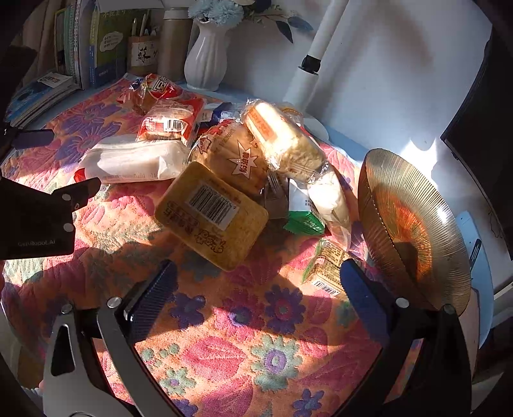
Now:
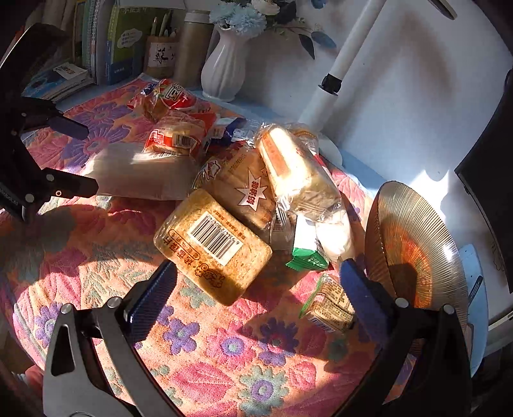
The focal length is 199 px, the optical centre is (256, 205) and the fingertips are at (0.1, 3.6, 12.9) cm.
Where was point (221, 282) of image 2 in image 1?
[222, 247]
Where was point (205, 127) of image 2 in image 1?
[194, 111]
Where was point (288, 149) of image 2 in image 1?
[273, 118]
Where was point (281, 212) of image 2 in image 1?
[272, 179]
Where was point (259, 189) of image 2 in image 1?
[250, 159]
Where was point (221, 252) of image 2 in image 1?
[219, 218]
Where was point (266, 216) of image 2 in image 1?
[259, 183]
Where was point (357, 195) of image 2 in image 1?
[345, 166]
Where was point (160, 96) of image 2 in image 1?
[147, 89]
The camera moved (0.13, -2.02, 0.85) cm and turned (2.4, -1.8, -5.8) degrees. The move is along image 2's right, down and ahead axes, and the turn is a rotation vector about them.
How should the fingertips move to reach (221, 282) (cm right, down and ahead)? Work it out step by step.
Same point in image 1: (222, 247)
Lens distortion: too large to triangulate
Depth by eye ≈ 12.9 cm
Right of the camera ≈ -2.4 cm
Down from the camera ≈ 5.3 cm
From the fingertips = (right, down, depth) − fingertips = (-2.4, 5.3, 12.9) − (0.1, 3.6, 12.9) = (-2.5, 1.7, 0.0) cm
Between the fingers? maybe
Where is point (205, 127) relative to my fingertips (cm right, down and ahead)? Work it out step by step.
Same point in image 1: (194, 111)
Lens distortion: too large to triangulate
Depth by eye ≈ 19.3 cm
Right of the camera ≈ -5.4 cm
Down from the camera ≈ -8.2 cm
From the fingertips = (right, down, depth) − fingertips = (-5.4, -8.2, 19.3) − (0.1, 3.6, 12.9) = (-5.5, -11.8, 6.4) cm
Between the fingers? no
